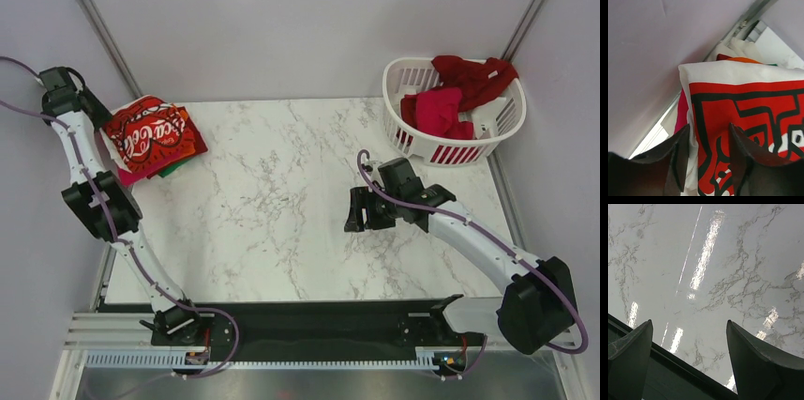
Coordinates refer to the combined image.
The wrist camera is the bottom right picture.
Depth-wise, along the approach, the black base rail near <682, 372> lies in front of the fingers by 3.7 cm.
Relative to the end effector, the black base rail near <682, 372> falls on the left.
